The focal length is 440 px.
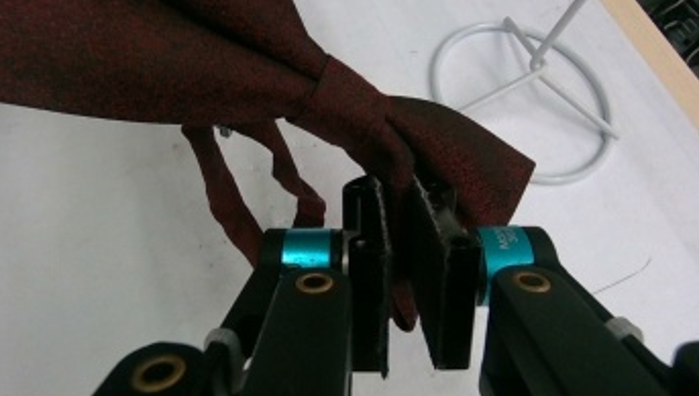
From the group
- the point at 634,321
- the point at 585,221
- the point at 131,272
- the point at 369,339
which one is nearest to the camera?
the point at 369,339

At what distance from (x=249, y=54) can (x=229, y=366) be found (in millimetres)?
49

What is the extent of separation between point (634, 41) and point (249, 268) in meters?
0.392

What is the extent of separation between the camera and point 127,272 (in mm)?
216

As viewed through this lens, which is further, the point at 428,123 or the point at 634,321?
the point at 634,321

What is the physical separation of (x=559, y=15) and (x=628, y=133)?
0.386 feet

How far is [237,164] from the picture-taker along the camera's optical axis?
0.252 meters

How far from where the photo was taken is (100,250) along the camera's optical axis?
0.218 metres

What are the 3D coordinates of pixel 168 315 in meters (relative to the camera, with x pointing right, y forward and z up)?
(-0.087, 0.211, -0.056)

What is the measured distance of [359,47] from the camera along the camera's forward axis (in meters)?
0.308

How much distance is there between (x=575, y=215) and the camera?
0.916 ft

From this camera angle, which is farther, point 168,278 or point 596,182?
point 596,182

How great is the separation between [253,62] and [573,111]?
306mm

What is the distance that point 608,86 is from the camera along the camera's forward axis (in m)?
0.335

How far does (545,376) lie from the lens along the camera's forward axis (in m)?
0.052

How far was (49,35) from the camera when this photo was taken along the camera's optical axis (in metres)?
0.061

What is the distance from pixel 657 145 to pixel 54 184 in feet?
1.274

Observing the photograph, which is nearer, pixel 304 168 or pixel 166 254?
pixel 166 254

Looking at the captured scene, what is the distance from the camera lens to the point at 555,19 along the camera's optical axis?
0.360 m

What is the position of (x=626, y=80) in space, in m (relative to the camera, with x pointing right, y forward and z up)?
(0.216, 0.343, 0.091)

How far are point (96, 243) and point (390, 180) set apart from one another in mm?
186

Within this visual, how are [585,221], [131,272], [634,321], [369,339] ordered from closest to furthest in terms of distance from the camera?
1. [369,339]
2. [131,272]
3. [634,321]
4. [585,221]

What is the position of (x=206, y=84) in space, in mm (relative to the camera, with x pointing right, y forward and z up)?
(-23, 70, 18)
